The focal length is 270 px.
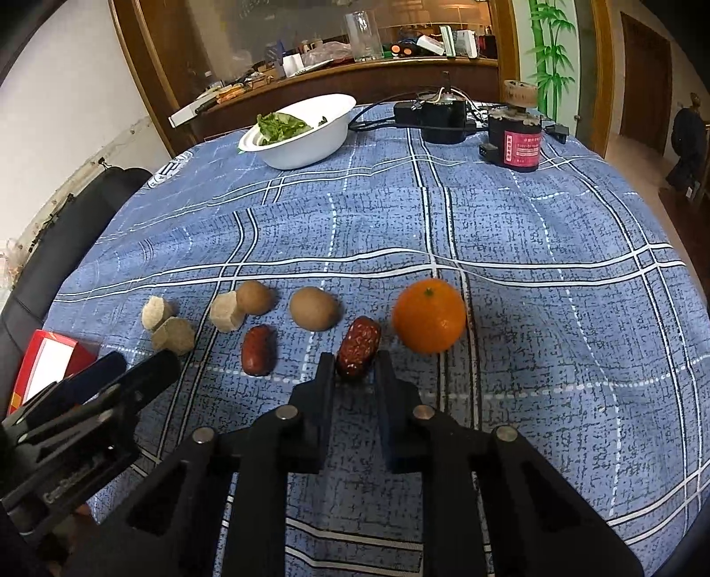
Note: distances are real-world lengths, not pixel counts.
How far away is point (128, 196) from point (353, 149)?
1160 mm

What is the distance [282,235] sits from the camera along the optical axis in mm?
201

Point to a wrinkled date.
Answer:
(359, 341)

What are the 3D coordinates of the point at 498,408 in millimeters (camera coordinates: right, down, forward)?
(61, 48, 94)

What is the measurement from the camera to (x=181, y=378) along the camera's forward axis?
0.137 meters

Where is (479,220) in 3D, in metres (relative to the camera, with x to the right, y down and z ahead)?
(0.083, -0.047, 0.161)

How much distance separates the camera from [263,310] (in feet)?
0.491

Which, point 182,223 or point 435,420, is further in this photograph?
point 182,223

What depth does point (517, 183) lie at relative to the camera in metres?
0.179

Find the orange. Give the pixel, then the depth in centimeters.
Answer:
(429,314), 10.3 centimeters

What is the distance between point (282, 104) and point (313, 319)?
692 mm

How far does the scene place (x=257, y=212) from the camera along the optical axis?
0.202 metres

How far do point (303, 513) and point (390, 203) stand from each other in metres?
0.185

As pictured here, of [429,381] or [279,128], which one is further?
[279,128]

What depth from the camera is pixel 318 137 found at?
238 mm

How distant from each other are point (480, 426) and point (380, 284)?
8.9cm

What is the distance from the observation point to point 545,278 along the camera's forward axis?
12.5cm

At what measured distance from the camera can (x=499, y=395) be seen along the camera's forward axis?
9.7 cm

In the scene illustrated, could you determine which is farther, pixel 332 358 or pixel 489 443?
pixel 332 358
